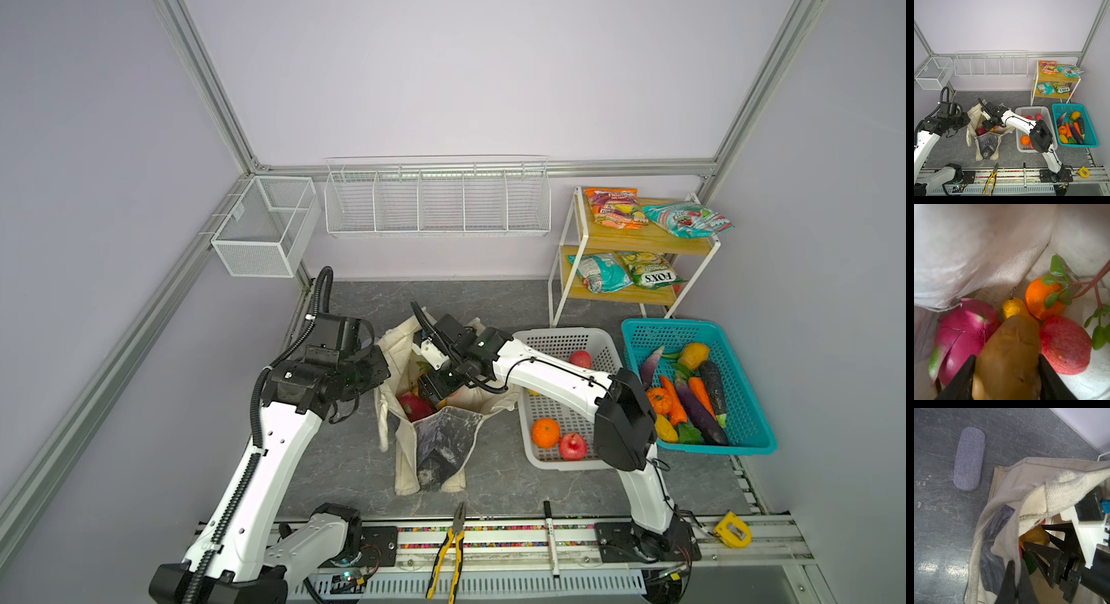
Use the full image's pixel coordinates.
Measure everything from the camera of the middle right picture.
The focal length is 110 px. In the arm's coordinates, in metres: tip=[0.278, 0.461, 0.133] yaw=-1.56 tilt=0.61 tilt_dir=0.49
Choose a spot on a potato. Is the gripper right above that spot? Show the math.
Potato: at (1010, 339)
Where the gripper would land: (1004, 361)
Offset right in the image ≈ 0.008 m
Offset up in the image ≈ 0.020 m
Image right, in the arm's axes = (cos(yaw), sin(yaw)) = (cos(-1.56), sin(-1.56)) = (0.011, -1.000)
Image up, in the arm's axes = (-sin(yaw), cos(yaw)) = (1.000, 0.011)
Move = offset right · image right + offset up · image up = 0.008 · (0.011, -1.000) + 0.020 · (1.000, 0.011) = (0.020, -0.008) m
New position = tip + move = (0.278, 0.461) + (0.020, -0.008) = (0.298, 0.453) m
Distance to move = √(0.020² + (-0.008)²) = 0.022 m
Lined up (within 0.02 m)? 0.022 ≥ 0.02, so no
